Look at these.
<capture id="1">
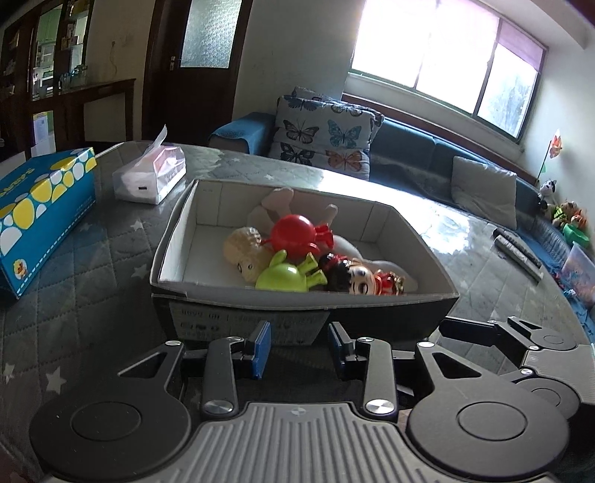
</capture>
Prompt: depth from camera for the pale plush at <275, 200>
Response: 33.2 centimetres

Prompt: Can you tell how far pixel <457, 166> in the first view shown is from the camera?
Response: 166.1 centimetres

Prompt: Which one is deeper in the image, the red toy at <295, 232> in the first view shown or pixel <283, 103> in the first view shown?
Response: Pixel <283, 103> in the first view shown

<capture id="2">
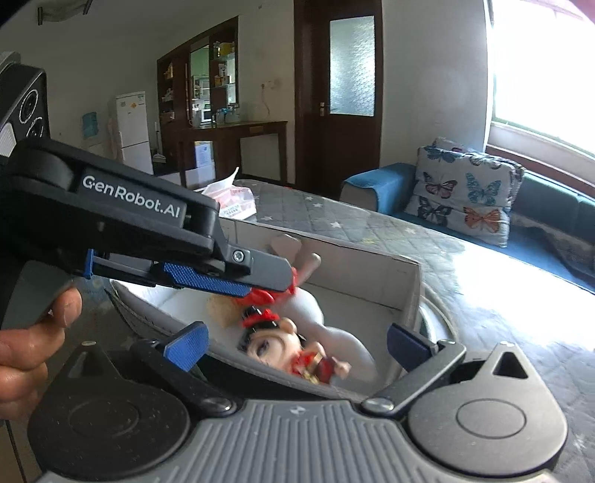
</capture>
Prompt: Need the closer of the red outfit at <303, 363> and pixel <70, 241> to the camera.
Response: Pixel <70, 241>

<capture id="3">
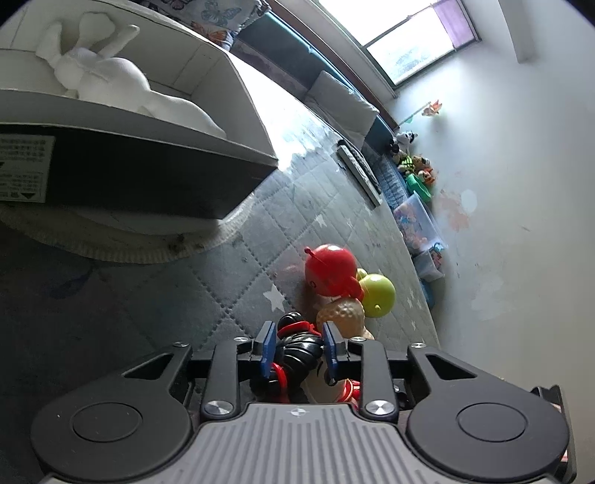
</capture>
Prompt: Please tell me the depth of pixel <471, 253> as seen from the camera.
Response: 175.2 centimetres

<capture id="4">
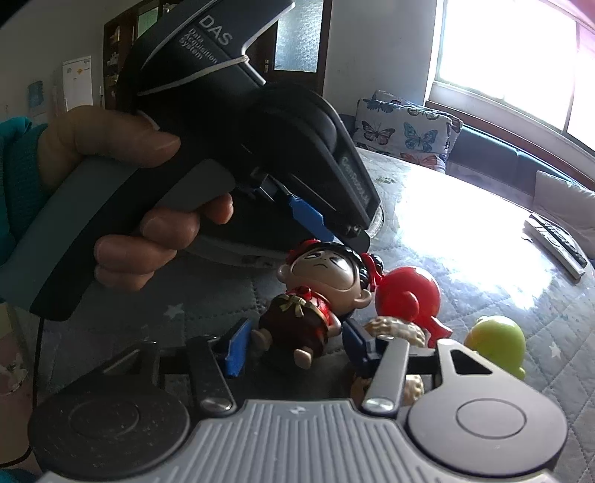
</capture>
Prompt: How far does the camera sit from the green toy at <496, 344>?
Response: 14.2 centimetres

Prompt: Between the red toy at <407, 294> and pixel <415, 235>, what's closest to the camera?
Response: The red toy at <407, 294>

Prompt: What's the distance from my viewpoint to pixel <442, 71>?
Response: 182.1 centimetres

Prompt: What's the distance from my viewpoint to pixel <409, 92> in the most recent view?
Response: 155.1 centimetres

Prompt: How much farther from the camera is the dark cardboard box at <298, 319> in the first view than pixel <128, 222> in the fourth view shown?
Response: 9.3 centimetres

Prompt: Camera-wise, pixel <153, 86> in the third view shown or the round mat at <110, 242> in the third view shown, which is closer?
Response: The round mat at <110, 242> in the third view shown

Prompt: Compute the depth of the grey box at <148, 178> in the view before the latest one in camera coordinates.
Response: 12.6 centimetres

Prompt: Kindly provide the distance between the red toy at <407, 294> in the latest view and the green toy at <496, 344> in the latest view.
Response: 7.5 centimetres

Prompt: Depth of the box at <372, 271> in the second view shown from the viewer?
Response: 30.6 centimetres

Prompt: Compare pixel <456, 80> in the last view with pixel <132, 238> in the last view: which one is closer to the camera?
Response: Pixel <132, 238> in the last view

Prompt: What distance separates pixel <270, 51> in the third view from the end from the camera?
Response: 209.0 centimetres

